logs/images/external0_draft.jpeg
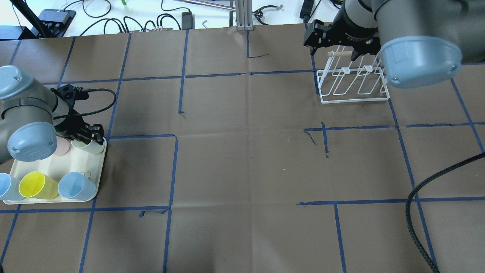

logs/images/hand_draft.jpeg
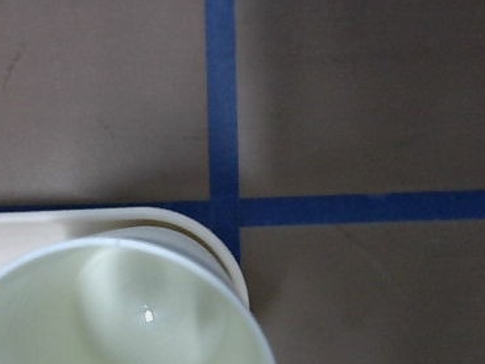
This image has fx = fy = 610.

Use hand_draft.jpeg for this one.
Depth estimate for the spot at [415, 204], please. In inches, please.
Roughly 8.3 in.
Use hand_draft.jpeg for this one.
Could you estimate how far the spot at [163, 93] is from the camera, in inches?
8.0 in from the camera.
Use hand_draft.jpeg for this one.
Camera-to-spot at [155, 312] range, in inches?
Roughly 8.2 in from the viewpoint.
